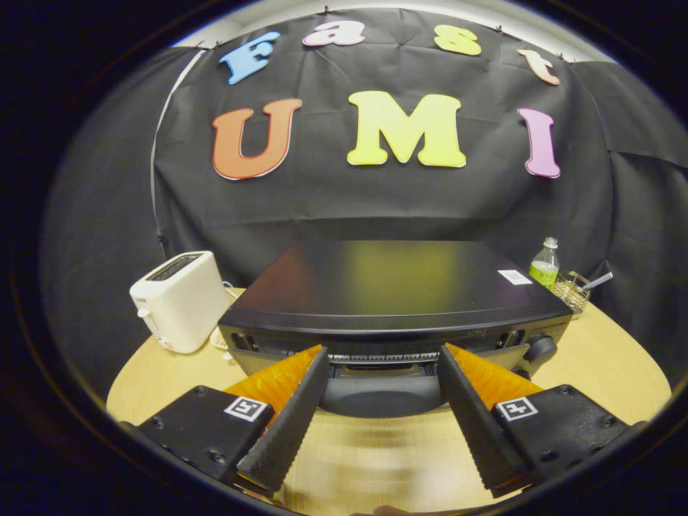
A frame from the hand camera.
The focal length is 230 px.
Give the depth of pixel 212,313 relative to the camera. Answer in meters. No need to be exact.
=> 0.42
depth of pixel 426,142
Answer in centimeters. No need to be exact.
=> 55
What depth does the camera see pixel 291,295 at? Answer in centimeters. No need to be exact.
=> 21
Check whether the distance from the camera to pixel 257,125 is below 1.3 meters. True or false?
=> true
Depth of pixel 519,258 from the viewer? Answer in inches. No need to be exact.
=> 24
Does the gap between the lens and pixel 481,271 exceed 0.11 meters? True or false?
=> true
